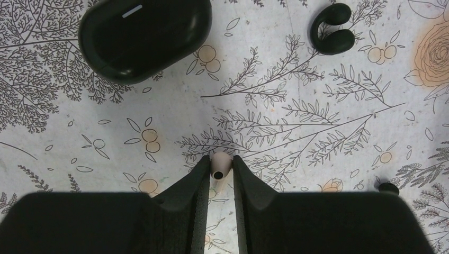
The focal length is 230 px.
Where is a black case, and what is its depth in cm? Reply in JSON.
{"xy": [131, 45], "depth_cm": 10.5}
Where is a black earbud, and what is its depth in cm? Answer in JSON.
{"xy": [337, 43], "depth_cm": 12.6}
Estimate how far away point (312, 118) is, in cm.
15.1
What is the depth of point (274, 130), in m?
0.15
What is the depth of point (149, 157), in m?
0.15
